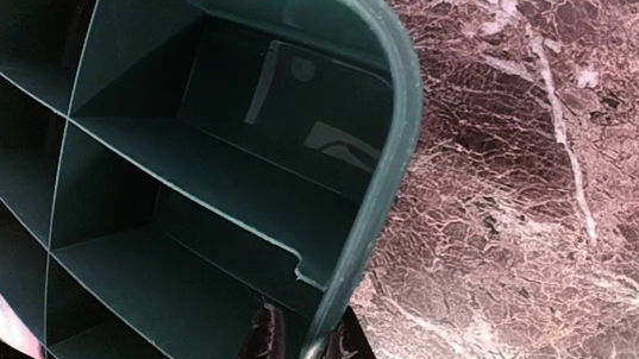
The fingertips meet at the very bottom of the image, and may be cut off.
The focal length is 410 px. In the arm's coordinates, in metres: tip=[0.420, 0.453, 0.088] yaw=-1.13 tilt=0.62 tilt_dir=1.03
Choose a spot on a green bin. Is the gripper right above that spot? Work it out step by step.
Green bin: pixel (98, 203)
Where the gripper would land: (304, 342)
Offset right in the picture ≈ -0.107 m
Offset up in the picture ≈ 0.026 m
Picture right, in the arm's axes = (cos(yaw), sin(yaw)) = (cos(-1.13), sin(-1.13)) = (0.427, -0.904)
Picture up, in the arm's axes = (-sin(yaw), cos(yaw)) = (0.904, 0.427)
Move = offset right × picture right + offset up × picture up = -0.107 × (0.427, -0.904) + 0.026 × (0.904, 0.427) = (-0.022, 0.108) m
Goal = tip + move = (0.420, 0.453) + (-0.022, 0.108) = (0.398, 0.561) m
Length of the move = √((-0.022)² + 0.108²) = 0.110 m
Lined up (within 0.02 m)? 0.110 ≥ 0.02, so no
